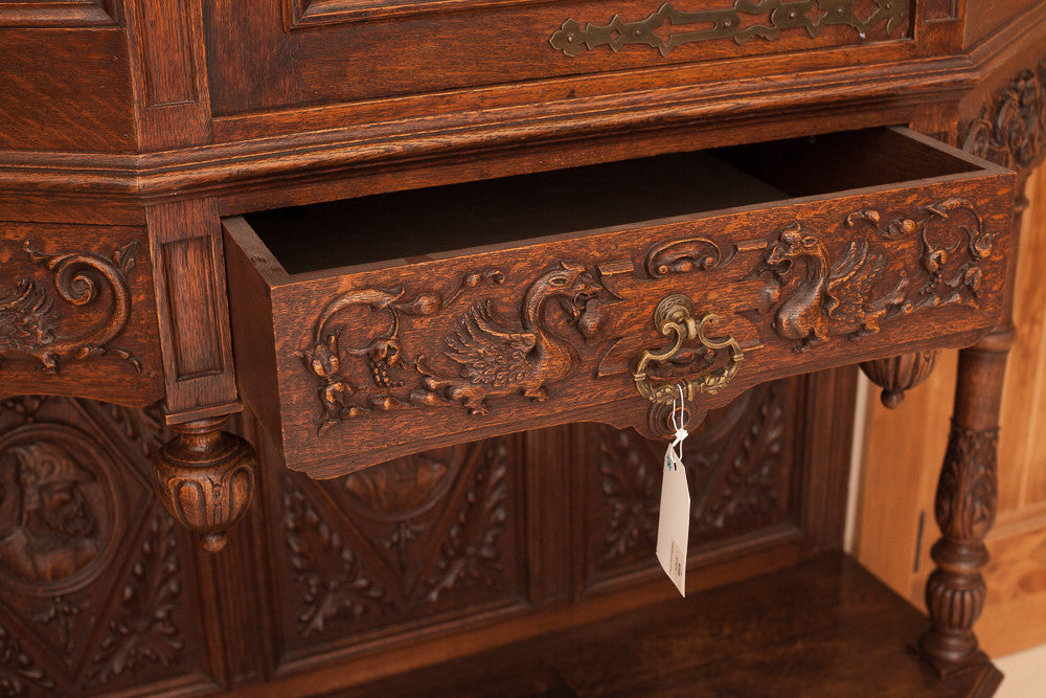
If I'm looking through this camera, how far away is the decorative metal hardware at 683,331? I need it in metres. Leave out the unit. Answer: 1.27
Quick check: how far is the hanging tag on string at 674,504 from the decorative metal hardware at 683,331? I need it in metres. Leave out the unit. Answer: 0.15
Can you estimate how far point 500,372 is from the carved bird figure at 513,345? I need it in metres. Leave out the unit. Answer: 0.02
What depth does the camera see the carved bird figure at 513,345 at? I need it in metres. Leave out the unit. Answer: 1.23
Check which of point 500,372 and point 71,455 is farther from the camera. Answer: point 71,455
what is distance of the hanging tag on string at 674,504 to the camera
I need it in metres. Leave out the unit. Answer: 1.36
